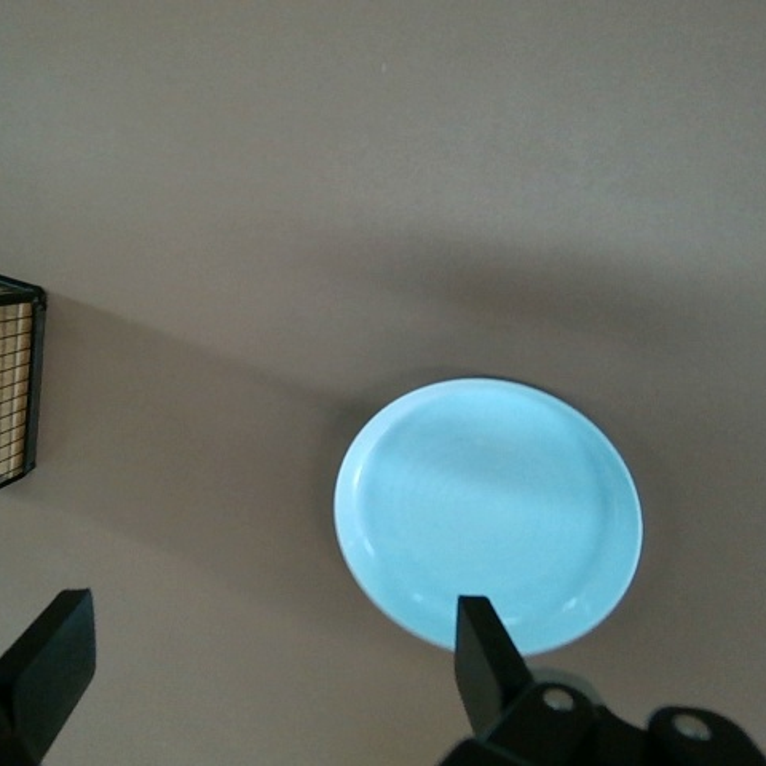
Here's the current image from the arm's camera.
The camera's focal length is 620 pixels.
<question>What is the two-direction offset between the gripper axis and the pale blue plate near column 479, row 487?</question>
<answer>113 millimetres to the right, 31 millimetres down</answer>
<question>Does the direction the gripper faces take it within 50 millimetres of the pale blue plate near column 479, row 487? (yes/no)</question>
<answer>no</answer>
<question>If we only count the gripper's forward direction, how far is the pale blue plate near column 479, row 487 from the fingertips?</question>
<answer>224 millimetres</answer>
